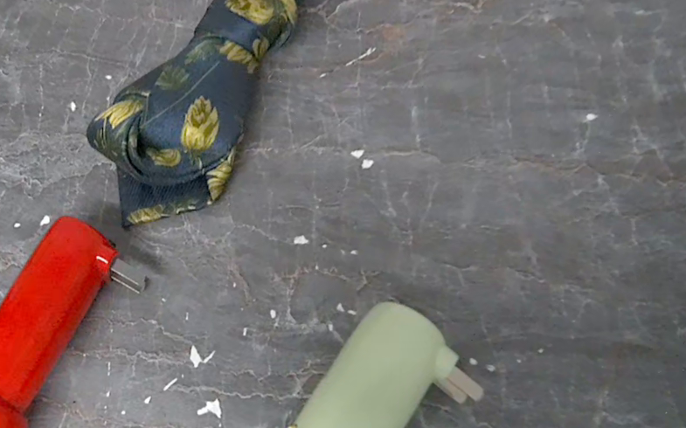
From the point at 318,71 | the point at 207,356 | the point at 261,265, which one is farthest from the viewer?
the point at 318,71

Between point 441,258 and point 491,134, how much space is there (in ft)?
0.223

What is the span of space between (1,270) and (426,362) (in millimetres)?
213

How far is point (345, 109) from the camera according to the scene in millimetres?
331

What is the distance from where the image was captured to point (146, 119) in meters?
0.275

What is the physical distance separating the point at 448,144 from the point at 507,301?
0.079m

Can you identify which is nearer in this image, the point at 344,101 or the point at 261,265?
the point at 261,265

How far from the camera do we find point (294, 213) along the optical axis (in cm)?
30.3

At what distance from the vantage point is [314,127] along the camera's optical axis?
326 millimetres

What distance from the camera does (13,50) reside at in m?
0.333

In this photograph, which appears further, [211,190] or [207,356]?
[211,190]

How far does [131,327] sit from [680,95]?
0.930 feet

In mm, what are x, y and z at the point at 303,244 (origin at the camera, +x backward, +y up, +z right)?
(-297, -14, -21)

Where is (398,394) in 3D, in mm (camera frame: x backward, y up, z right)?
(-240, -67, 20)

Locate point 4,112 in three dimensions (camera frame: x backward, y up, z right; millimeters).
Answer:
(-315, 58, -196)

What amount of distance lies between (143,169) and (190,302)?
6.6 centimetres

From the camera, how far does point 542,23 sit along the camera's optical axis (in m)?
0.362

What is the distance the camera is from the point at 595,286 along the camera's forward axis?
301mm

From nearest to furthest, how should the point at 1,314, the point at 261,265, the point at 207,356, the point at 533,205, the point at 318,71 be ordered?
the point at 1,314 < the point at 207,356 < the point at 261,265 < the point at 533,205 < the point at 318,71

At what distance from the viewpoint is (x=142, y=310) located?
274mm

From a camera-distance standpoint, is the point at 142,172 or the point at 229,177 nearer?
the point at 142,172

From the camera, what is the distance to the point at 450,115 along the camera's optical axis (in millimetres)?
334

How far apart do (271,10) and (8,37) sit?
0.168 metres
